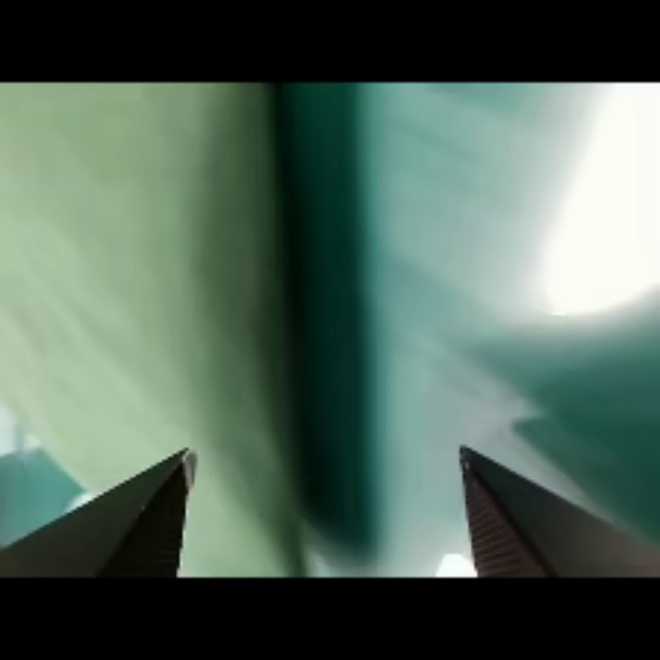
Q1. Depth estimate for the spot at (484, 402), please.
A1. 12.4cm

Q2. I'd like the distance from the camera to the spot at (614, 340).
A2. 10.3cm

Q3. I'd like the distance from the camera to the spot at (502, 402).
A3. 12.1cm

Q4. Between the spot at (502, 402) and the spot at (634, 399), what's the distance?
A4. 2.3cm

Q5. What's the depth to the spot at (570, 413)?
A5. 11.2cm

